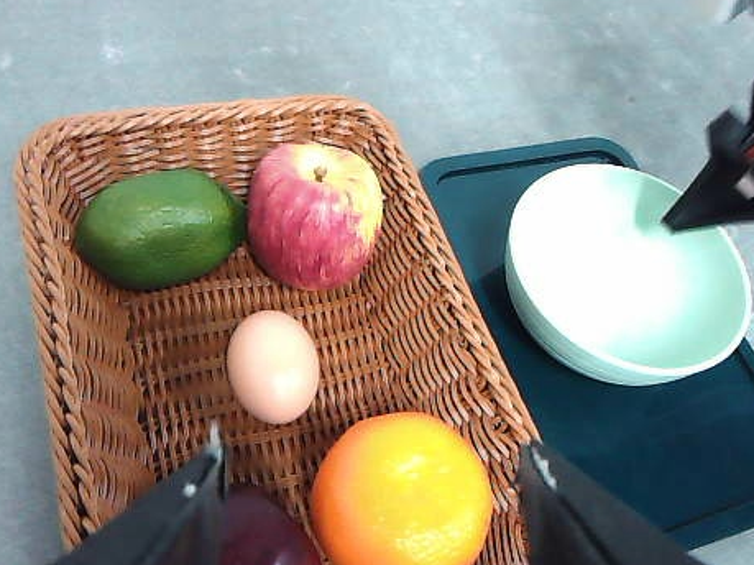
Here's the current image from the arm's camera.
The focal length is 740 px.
Q1. The round orange fruit at (x=401, y=490) or the egg at (x=273, y=363), which one is longer in real life?
[1] the egg
[2] the round orange fruit
A1. 2

Q2. where is the egg at (x=273, y=363) relative to the round red-yellow apple at (x=314, y=206) in camera left/right, up/down, forward/back terms?
[1] left 1.8 centimeters, then up 7.5 centimeters, then back 1.5 centimeters
[2] left 1.8 centimeters, then down 7.5 centimeters, then back 1.5 centimeters
A2. 2

Q3. Select up or down. In the frame, which way is the green fruit at (x=156, y=230) from the round orange fruit at (x=401, y=490)?
[1] down
[2] up
A3. 2

Q4. Is the round red-yellow apple at (x=314, y=206) narrower than 3 centimeters or not?
[1] No
[2] Yes
A4. 1

Q5. Going by the image alone, is the egg at (x=273, y=363) on the right or the left of the round orange fruit at (x=401, y=490)?
[1] left
[2] right
A5. 1

Q6. Which way along the image's horizontal axis does the round red-yellow apple at (x=314, y=206) need to go to meet the green fruit at (x=156, y=230)? Select left or right.
[1] left
[2] right
A6. 1

